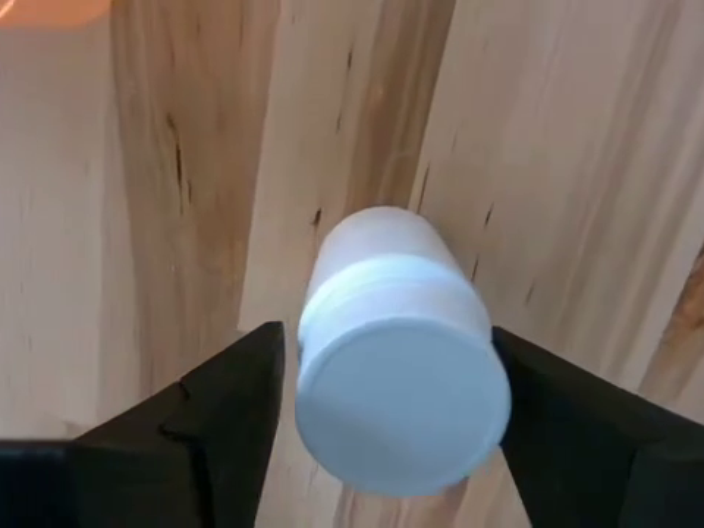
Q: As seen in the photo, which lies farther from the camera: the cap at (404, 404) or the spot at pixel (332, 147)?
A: The spot at pixel (332, 147)
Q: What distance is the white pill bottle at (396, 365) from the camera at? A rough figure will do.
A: About 8 cm
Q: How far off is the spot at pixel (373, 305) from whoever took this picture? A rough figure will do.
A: About 8 cm
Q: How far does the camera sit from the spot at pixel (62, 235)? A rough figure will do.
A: About 14 cm
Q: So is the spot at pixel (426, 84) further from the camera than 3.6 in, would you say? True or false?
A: True
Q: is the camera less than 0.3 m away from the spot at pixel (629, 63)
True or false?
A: True
